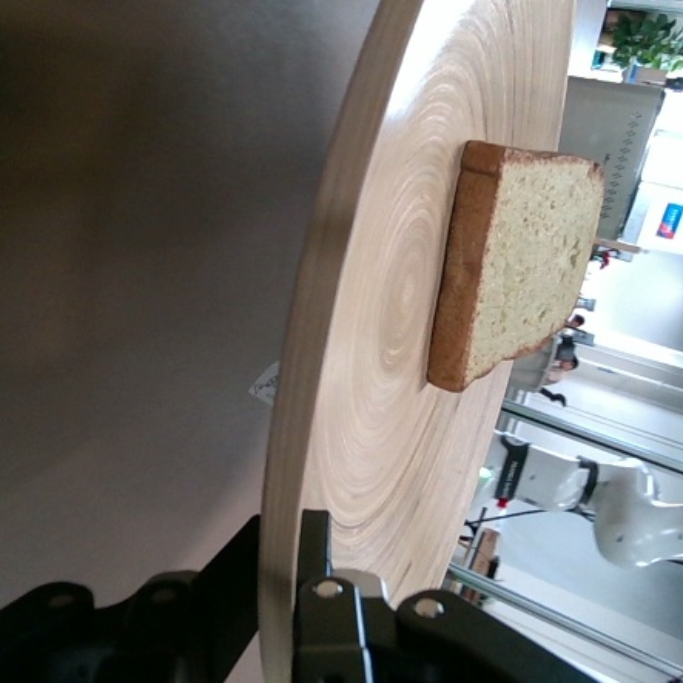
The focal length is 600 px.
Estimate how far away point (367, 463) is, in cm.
19.9
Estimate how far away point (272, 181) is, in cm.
28.3
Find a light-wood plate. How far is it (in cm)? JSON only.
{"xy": [464, 54], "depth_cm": 18.2}
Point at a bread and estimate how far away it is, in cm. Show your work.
Pixel: (526, 205)
Opposite edges: (499, 363), (536, 152)
Apparent size = √((536 - 499)² + (363 - 152)²) = 214 px
Physical size ≈ 8.8 cm
Distance from the camera = focal length × physical size / apparent size = 600 × 8.8 / 214 = 24.7 cm
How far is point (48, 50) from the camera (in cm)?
15.8
